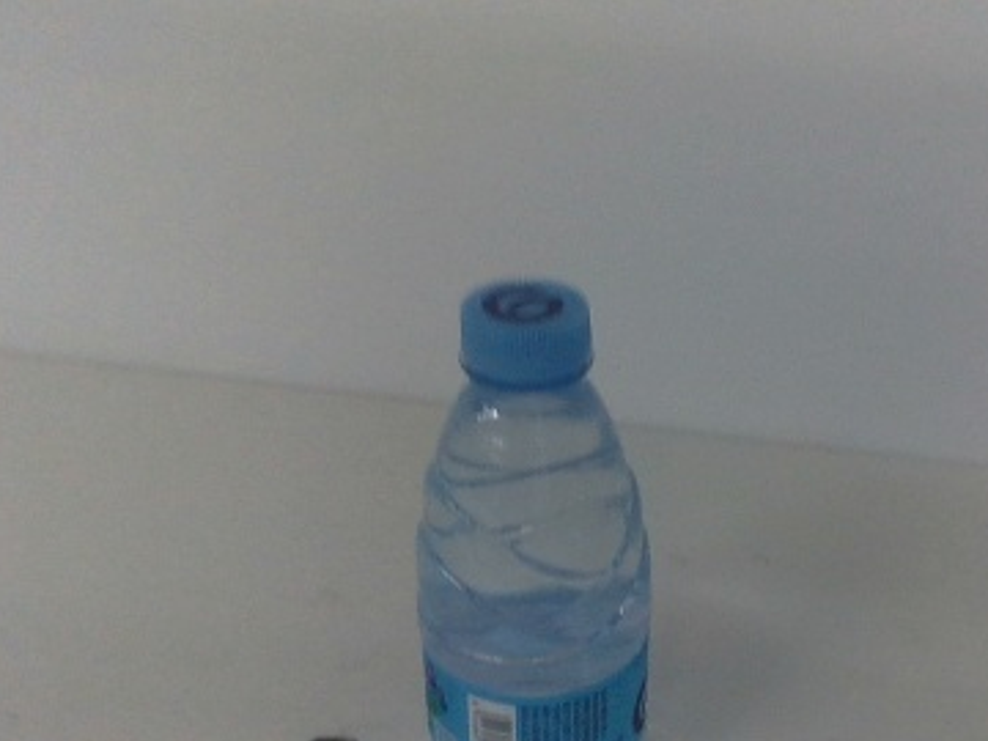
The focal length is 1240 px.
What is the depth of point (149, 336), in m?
0.571
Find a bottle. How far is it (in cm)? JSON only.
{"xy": [533, 607], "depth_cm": 32.0}
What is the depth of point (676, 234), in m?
0.519
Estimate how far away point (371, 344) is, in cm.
55.9
